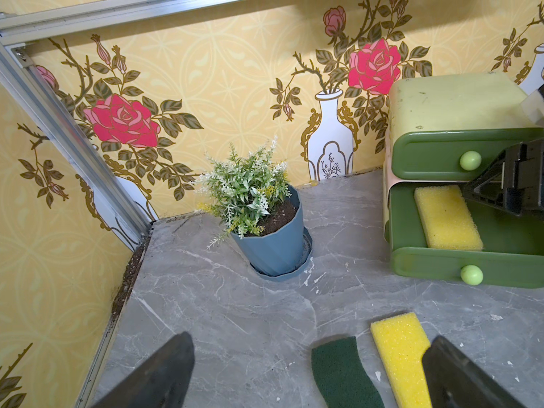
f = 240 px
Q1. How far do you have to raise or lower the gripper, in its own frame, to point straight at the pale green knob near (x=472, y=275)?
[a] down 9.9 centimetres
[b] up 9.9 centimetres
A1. a

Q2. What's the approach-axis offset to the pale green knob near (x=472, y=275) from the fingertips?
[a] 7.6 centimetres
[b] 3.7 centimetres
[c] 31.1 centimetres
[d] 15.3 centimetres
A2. d

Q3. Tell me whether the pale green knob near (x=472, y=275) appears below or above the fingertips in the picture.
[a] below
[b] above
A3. b

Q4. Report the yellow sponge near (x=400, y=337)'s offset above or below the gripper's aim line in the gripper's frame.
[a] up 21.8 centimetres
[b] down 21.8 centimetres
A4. b

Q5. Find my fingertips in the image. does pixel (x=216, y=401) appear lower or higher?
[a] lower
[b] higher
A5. a

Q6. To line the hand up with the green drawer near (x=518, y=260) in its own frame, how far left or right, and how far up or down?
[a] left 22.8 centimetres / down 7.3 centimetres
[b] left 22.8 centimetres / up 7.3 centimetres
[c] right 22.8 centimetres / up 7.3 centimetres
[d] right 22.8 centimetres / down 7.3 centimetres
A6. d

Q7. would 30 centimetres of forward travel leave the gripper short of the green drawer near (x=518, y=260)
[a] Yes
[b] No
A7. b

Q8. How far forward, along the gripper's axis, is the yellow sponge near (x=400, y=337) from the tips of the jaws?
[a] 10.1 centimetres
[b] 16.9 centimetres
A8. b

